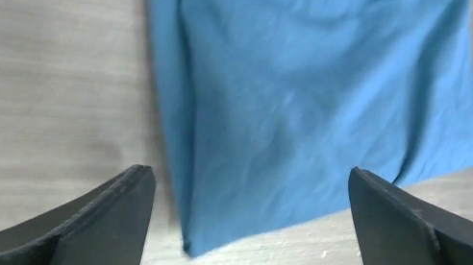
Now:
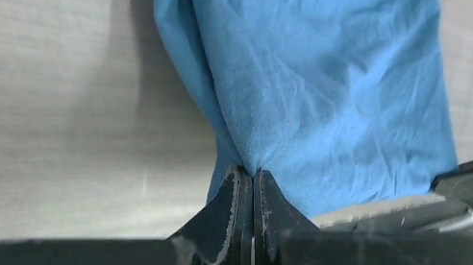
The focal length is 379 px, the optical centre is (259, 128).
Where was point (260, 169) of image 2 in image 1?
moved
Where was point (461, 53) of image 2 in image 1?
out of view
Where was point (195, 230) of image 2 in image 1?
on the gripper
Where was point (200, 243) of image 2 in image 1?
on the gripper
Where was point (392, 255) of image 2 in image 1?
on the gripper
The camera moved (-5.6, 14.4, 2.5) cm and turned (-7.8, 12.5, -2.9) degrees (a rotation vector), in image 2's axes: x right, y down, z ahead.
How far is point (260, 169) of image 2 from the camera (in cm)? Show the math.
Same point in image 1: it moved, so can't triangulate
Estimated depth ≈ 14.0 cm
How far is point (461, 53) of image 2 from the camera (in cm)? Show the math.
Same point in image 1: out of view, so can't triangulate
Estimated depth ≈ 42.8 cm
